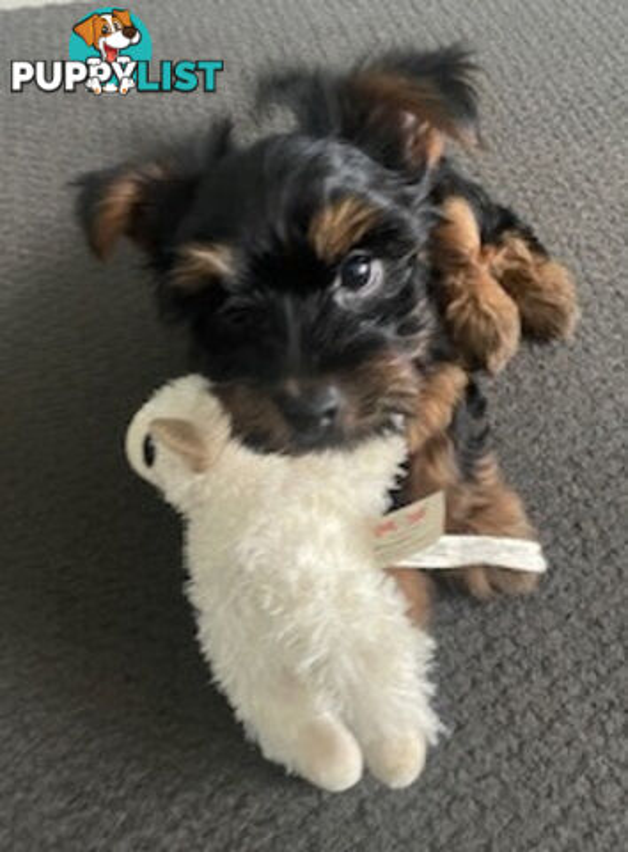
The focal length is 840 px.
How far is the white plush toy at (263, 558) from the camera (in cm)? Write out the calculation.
Edges: (162, 387), (408, 785)
True size ≈ 14.4 cm
Size in the image = √((408 - 162)² + (785 - 387)²) = 468 px
Depth = focal length · true size / size in the image = 840 · 14.4 / 468 = 25.8 cm
